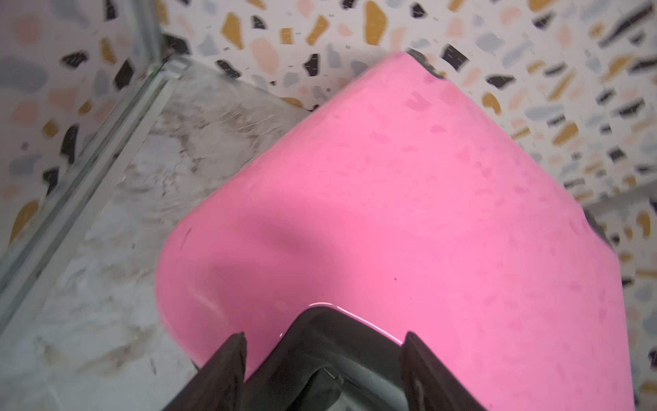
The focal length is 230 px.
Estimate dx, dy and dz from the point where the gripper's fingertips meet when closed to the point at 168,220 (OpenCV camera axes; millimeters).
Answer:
(-219, -40, 228)

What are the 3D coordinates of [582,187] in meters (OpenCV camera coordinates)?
(0.745, -0.066, 0.665)

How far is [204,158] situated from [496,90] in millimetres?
555

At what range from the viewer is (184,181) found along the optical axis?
352mm

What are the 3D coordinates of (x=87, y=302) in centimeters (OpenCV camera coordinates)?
(-26.9, 9.6, 26.1)

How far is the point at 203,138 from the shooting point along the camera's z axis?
0.39 meters

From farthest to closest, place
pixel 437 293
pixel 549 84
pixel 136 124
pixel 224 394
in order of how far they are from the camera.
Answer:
1. pixel 549 84
2. pixel 136 124
3. pixel 437 293
4. pixel 224 394

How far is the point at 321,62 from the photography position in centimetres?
42.6

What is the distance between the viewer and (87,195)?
311 mm

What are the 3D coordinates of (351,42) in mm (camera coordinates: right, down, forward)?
(46, -272, 396)

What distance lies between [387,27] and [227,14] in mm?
267

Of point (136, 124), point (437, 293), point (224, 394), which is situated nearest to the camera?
point (224, 394)

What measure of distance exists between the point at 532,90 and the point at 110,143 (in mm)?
744

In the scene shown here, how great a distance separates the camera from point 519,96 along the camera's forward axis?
45.5cm

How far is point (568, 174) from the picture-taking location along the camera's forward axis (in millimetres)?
626

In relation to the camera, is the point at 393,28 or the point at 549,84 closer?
the point at 393,28

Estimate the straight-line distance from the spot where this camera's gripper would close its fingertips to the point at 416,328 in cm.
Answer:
8.6

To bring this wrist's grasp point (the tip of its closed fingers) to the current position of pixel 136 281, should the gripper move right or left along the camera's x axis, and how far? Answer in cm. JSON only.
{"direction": "left", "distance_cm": 23.2}

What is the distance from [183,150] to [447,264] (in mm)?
399

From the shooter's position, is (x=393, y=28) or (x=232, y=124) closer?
(x=393, y=28)

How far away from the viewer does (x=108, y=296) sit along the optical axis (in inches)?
10.59

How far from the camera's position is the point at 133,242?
29.9 cm

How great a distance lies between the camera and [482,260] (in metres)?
0.18

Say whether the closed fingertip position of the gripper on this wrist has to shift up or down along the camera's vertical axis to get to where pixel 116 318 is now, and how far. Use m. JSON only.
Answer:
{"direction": "down", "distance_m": 0.064}

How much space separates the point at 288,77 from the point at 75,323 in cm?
46.2

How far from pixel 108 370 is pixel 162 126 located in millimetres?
319

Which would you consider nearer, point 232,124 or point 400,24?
point 400,24
